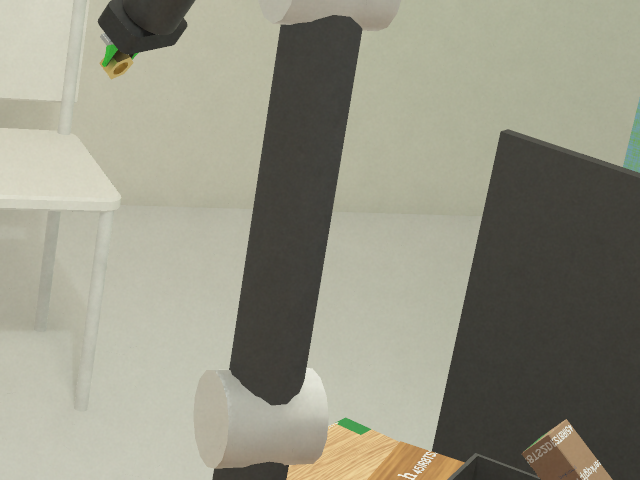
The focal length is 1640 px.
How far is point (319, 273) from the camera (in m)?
1.412
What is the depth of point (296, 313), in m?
1.406
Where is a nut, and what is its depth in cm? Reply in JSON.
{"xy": [117, 64], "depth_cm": 185.1}
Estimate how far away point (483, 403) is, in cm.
207.3
